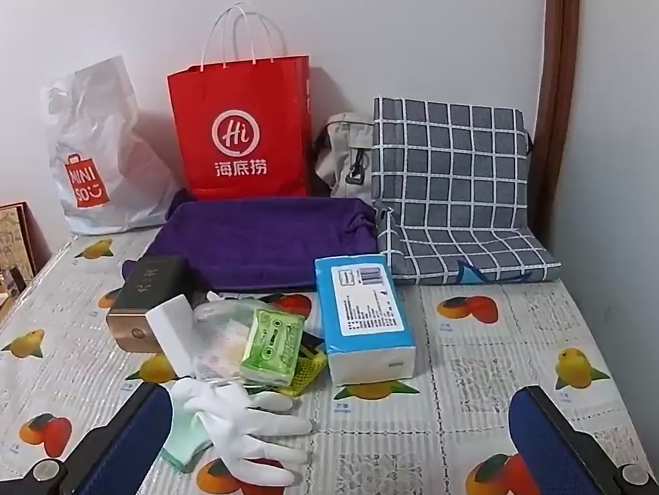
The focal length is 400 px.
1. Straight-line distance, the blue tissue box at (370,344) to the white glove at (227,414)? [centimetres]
roughly 15.1 cm
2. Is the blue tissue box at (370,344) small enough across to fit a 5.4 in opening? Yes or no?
yes
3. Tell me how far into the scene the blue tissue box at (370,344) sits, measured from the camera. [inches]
roughly 15.0 in
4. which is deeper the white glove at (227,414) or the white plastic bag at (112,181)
the white plastic bag
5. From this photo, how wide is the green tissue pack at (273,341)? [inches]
roughly 2.1 in
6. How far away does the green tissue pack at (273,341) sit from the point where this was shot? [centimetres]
roughly 38.3 cm
